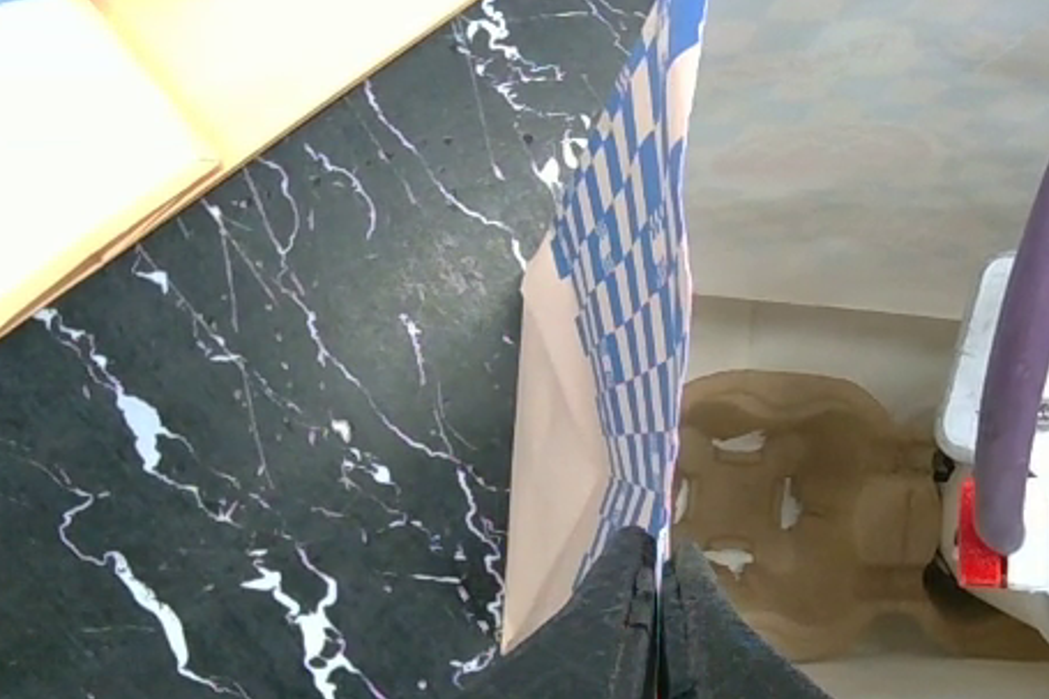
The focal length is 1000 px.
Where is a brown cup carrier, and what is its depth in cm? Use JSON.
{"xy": [808, 497], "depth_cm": 38.7}
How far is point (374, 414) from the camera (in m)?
0.373
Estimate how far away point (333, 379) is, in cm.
36.9
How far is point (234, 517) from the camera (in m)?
0.363
